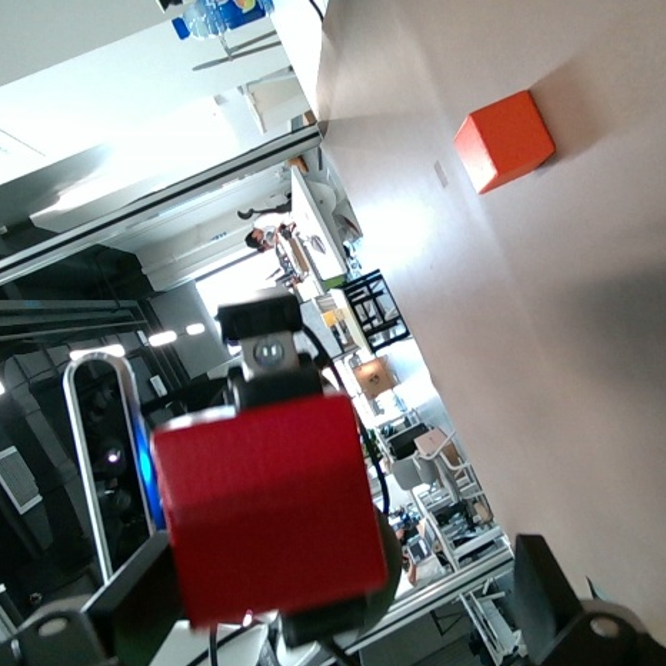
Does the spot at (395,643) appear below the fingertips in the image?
Yes.
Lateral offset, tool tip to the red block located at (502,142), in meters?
Should be 0.089 m to the right.
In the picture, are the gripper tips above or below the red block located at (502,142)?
In the picture, the gripper tips are below the red block located at (502,142).
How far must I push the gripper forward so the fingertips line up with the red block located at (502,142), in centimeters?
24.1 cm along the approach axis.
